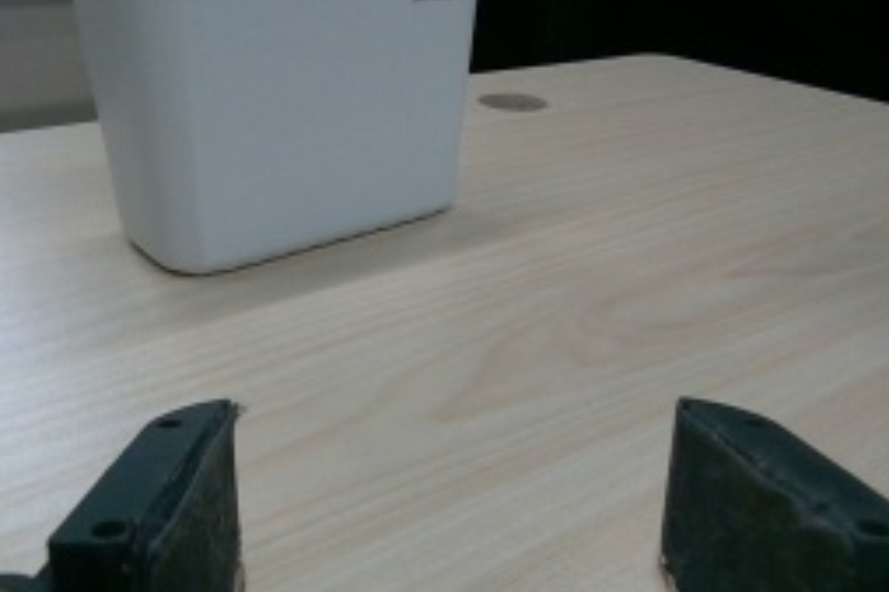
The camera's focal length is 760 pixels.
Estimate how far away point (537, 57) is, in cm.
146.7
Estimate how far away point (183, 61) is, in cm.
23.7
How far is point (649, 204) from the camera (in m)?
0.363
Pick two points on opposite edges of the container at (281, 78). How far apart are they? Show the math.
Real span ≈ 14.1 cm
Opposite edges: (103, 124), (460, 124)
Span in pixels = 460 - 103 = 357 px
